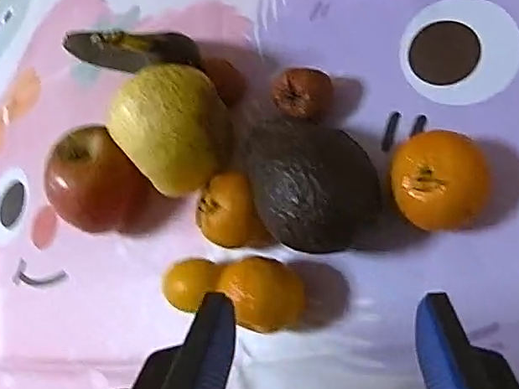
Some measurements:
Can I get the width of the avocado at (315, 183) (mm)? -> 56mm.
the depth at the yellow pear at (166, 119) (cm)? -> 24.1cm.
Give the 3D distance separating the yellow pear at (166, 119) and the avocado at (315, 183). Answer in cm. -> 8.3cm.
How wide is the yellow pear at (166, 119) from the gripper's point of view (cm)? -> 6.6cm.
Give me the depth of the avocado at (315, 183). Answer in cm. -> 21.6cm.
